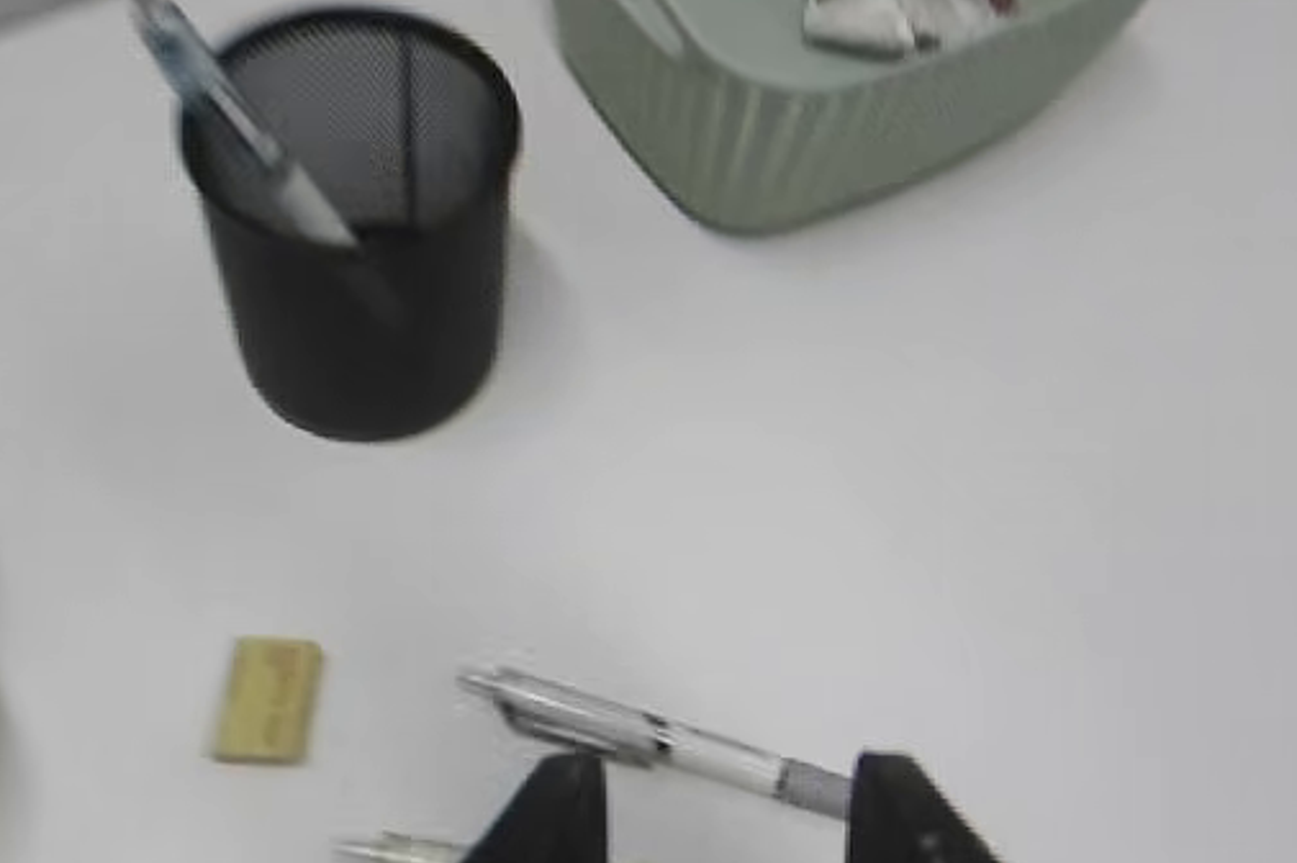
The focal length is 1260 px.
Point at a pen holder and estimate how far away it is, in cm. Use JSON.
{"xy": [368, 245], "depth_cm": 29.5}
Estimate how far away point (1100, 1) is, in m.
0.40
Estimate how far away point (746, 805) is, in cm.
35.1
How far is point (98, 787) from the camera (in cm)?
32.4
